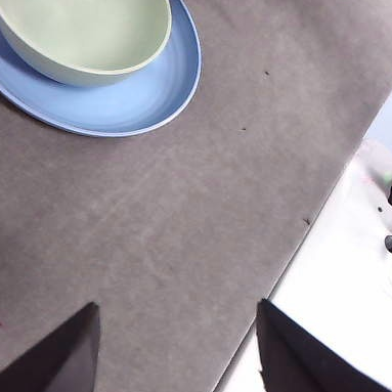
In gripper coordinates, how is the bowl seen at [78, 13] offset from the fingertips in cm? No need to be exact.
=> 9 cm left, 8 cm up and 33 cm forward
